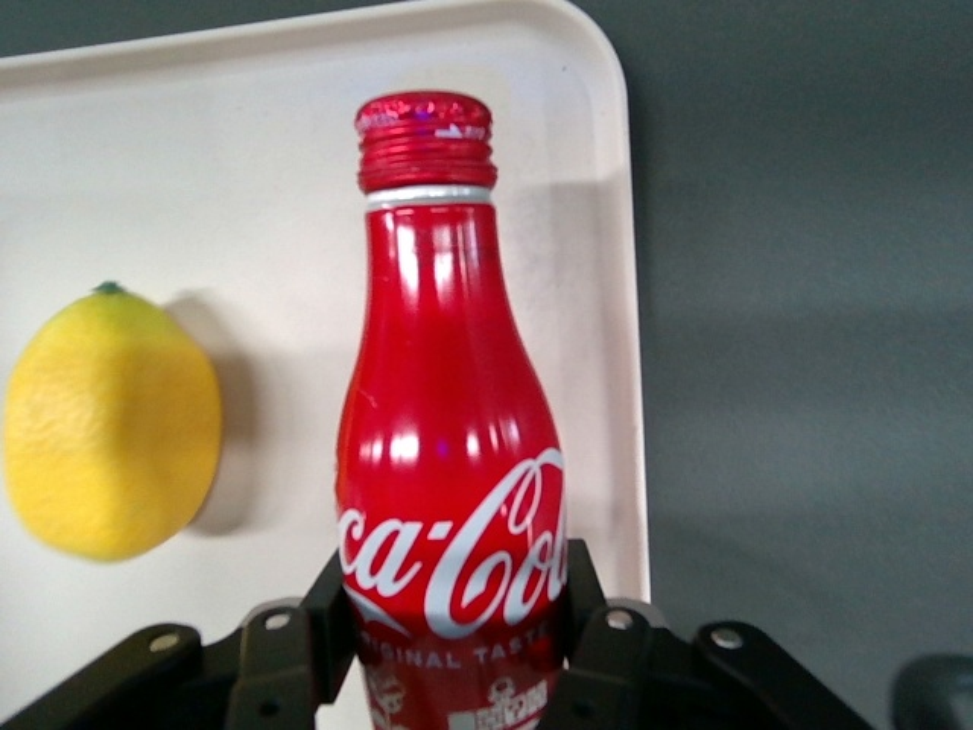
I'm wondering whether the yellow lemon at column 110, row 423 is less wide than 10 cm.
Yes
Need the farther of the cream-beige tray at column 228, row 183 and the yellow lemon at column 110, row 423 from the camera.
The cream-beige tray
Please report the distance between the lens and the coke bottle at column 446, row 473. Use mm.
101 mm
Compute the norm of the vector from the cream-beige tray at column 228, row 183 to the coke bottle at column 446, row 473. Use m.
0.154 m
